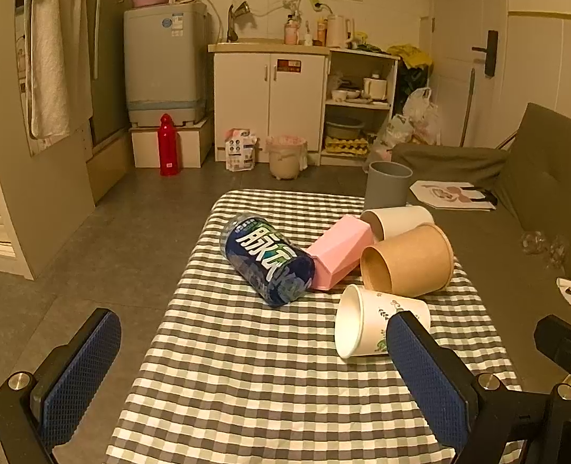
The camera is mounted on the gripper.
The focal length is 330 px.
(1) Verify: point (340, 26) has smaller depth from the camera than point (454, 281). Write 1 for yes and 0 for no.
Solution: 0
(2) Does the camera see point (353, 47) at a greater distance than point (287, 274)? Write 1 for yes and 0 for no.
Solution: 1
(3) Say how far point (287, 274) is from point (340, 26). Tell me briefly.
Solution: Straight-line distance, point (287, 274) to point (340, 26): 82.0 inches.
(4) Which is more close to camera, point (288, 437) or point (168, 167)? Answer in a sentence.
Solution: Depth-wise, of point (288, 437) and point (168, 167), the nearer is point (288, 437).
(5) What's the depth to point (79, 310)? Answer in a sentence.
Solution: Point (79, 310) appears at a camera distance of 36.8 inches.
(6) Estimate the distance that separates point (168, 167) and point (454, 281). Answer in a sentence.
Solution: The 3D distance between point (168, 167) and point (454, 281) comes to 72.9 inches.
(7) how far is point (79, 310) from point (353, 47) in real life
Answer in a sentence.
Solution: As the crow flies, point (353, 47) to point (79, 310) is 86.6 inches.
